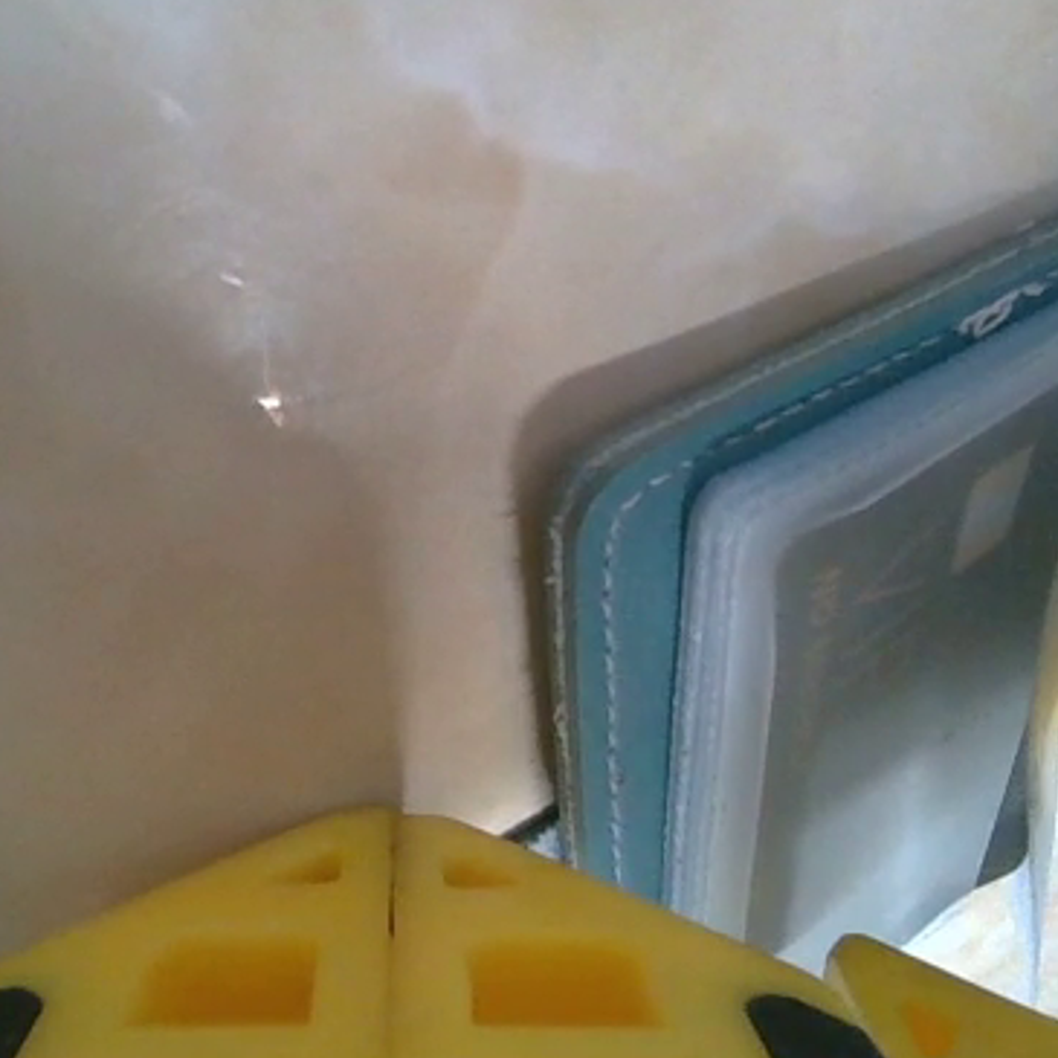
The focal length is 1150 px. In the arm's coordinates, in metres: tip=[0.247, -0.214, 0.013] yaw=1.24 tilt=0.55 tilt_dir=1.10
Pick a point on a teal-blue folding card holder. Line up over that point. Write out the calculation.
Teal-blue folding card holder: at (621, 624)
Where the gripper would land: (384, 860)
Error right in the picture ≈ 0.018 m
Error up in the picture ≈ 0.021 m
Picture right, in the arm's axes = (cos(yaw), sin(yaw)) = (cos(1.24), sin(1.24)) = (0.325, 0.946)
Picture up, in the arm's axes = (-sin(yaw), cos(yaw)) = (-0.946, 0.325)
Move = error right × picture right + error up × picture up = 0.018 × (0.325, 0.946) + 0.021 × (-0.946, 0.325) = (-0.014, 0.024) m
Target = tip + move = (0.247, -0.214) + (-0.014, 0.024) = (0.233, -0.190) m
Length of the move = √((-0.014)² + 0.024²) = 0.028 m
Lined up to begin with (within 0.02 m)? 0.028 ≥ 0.02, so no
